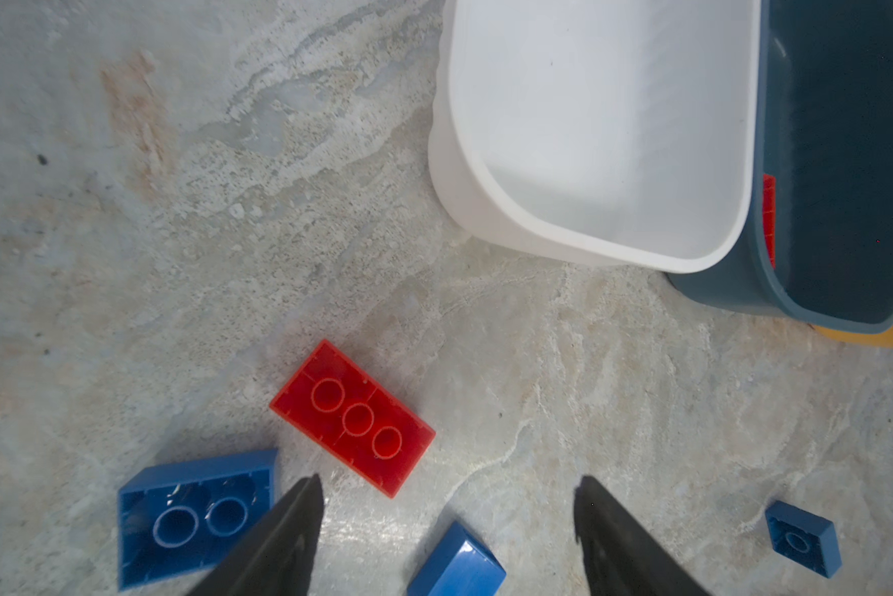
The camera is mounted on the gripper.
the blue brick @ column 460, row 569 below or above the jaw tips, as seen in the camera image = Below.
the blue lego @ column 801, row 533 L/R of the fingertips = Right.
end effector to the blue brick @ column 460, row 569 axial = 3.1 centimetres.
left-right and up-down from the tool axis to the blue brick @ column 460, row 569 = Right: 0.7 centimetres, then down: 9.5 centimetres.
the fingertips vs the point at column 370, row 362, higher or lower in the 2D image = Lower.
